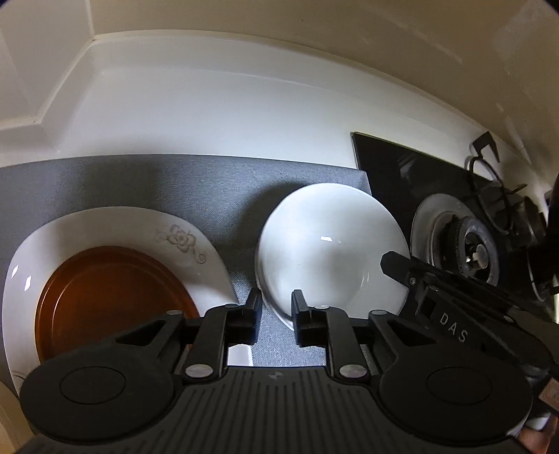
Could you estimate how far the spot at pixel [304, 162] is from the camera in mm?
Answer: about 274 millimetres
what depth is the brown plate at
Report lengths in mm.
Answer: about 169 millimetres
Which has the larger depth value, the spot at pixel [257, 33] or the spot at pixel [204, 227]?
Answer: the spot at pixel [257, 33]
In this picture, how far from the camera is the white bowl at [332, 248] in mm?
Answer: about 206 millimetres
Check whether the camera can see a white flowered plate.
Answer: yes
